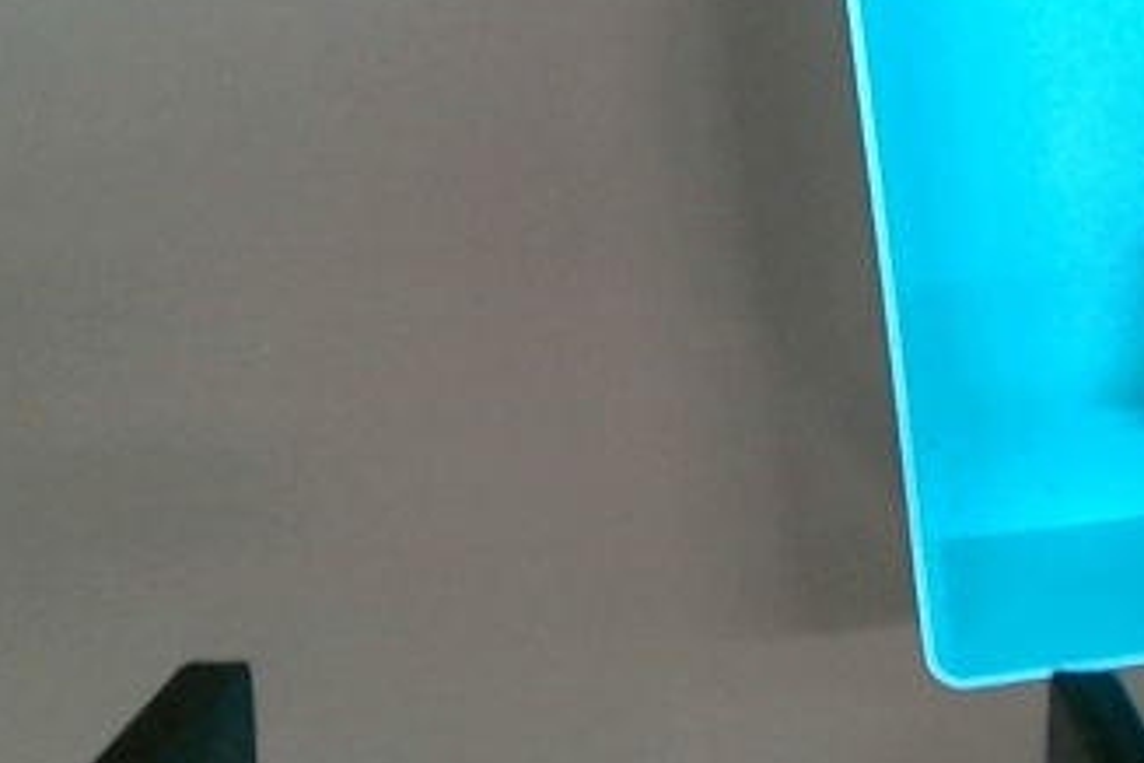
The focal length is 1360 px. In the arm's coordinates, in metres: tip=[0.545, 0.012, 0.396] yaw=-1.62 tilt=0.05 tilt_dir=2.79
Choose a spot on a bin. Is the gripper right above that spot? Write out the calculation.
Bin: at (1026, 166)
Where the gripper would land: (731, 193)
Gap right in the image: about 0.121 m
Gap up in the image: about 0.008 m
Image right, in the arm's axes = (cos(yaw), sin(yaw)) = (cos(-1.62), sin(-1.62)) = (-0.049, -0.999)
Image up, in the arm's axes = (-sin(yaw), cos(yaw)) = (0.999, -0.049)
Move = gap right * image right + gap up * image up = 0.121 * (-0.049, -0.999) + 0.008 * (0.999, -0.049) = (0.002, -0.121) m
New position = tip + move = (0.545, 0.012) + (0.002, -0.121) = (0.547, -0.109) m
Length of the move = sqrt(0.002^2 + (-0.121)^2) = 0.121 m
Lined up (within 0.02 m)? 0.121 >= 0.02, so no
